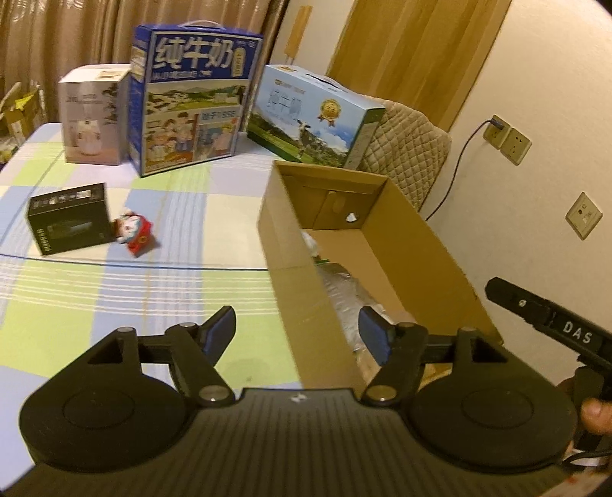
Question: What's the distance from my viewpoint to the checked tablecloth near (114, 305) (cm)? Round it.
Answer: 30 centimetres.

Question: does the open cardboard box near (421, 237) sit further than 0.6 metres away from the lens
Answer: No.

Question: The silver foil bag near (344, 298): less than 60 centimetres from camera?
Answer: Yes.

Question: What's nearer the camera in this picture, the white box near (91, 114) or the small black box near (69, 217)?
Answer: The small black box.

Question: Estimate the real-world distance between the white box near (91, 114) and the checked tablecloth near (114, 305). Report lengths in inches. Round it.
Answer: 14 inches.

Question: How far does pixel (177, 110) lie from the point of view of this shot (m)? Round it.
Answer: 0.43 metres.

